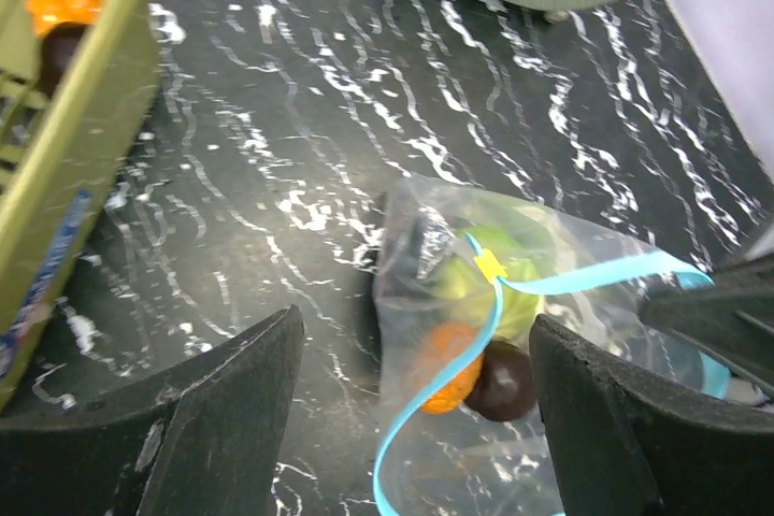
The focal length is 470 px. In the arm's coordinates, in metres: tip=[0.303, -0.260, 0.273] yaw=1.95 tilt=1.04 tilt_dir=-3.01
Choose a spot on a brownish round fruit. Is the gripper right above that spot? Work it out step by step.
Brownish round fruit: at (499, 382)
Where the gripper would land: (298, 318)
Offset right in the image ≈ 0.141 m
Offset up in the image ≈ -0.049 m
Image right, in the arm's axes = (cos(yaw), sin(yaw)) = (cos(1.95), sin(1.95)) = (-0.370, 0.929)
Image up, in the arm's axes = (-sin(yaw), cos(yaw)) = (-0.929, -0.370)
Move = offset right × image right + offset up × image up = 0.141 × (-0.370, 0.929) + (-0.049) × (-0.929, -0.370) = (-0.007, 0.149) m
New position = tip + move = (0.303, -0.260) + (-0.007, 0.149) = (0.296, -0.111) m
Distance to move = √((-0.007)² + 0.149²) = 0.149 m
Lined up (within 0.02 m)? 0.149 ≥ 0.02, so no
